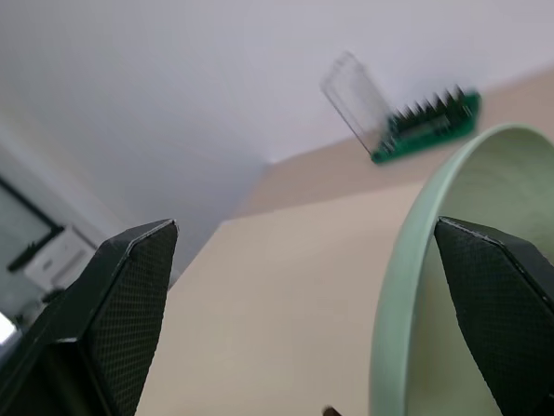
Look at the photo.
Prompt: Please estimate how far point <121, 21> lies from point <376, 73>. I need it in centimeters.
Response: 56.4

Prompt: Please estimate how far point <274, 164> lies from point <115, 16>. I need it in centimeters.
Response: 48.2

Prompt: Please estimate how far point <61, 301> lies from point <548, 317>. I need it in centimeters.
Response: 8.1

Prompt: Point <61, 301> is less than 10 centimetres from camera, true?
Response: Yes

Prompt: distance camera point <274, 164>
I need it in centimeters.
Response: 92.2

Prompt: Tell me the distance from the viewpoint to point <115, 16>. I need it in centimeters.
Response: 79.0

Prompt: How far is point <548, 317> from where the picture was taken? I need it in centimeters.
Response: 6.2

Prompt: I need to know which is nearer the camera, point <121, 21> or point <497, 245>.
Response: point <497, 245>

